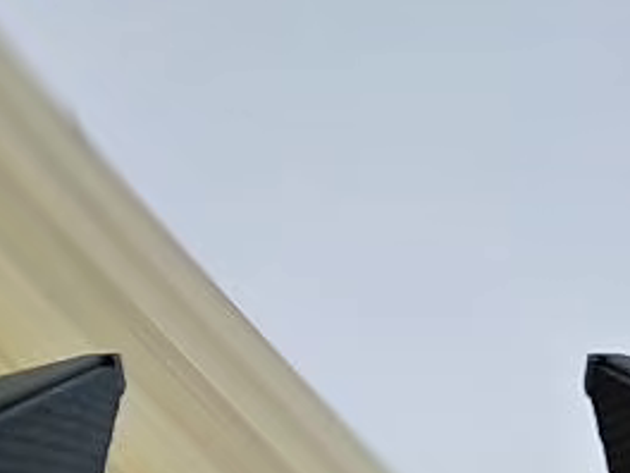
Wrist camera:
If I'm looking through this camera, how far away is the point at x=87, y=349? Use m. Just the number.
0.433
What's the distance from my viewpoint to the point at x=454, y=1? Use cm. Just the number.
52.8
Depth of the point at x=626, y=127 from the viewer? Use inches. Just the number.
20.8
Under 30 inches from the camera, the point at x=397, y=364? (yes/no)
yes
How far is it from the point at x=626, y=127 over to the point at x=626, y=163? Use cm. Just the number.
2.6
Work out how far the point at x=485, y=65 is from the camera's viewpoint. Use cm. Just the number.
53.3
